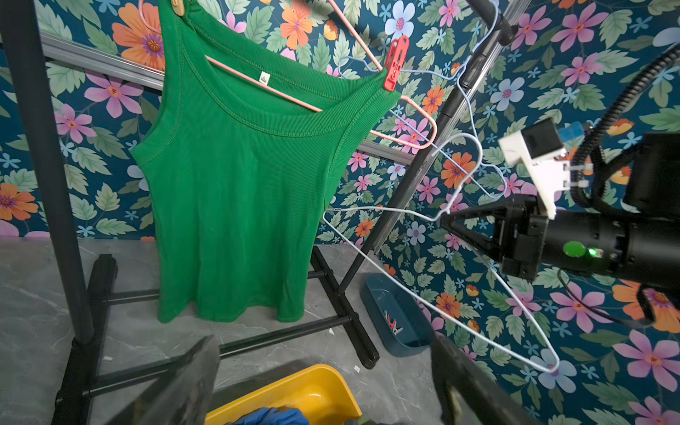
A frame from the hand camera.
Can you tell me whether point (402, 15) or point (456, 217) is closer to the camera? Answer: Depth-wise, of point (402, 15) and point (456, 217), the nearer is point (456, 217).
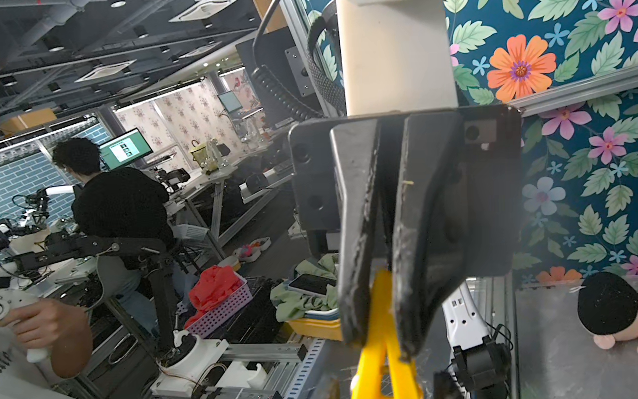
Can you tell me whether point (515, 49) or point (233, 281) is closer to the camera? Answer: Depth-wise, of point (515, 49) and point (233, 281), the nearer is point (515, 49).
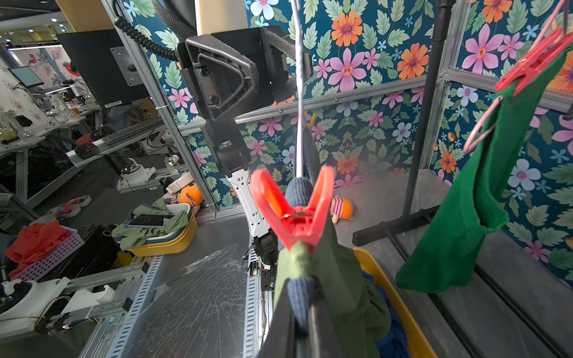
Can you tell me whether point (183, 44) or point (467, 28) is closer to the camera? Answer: Depth-wise, of point (183, 44) and point (467, 28), the nearer is point (183, 44).
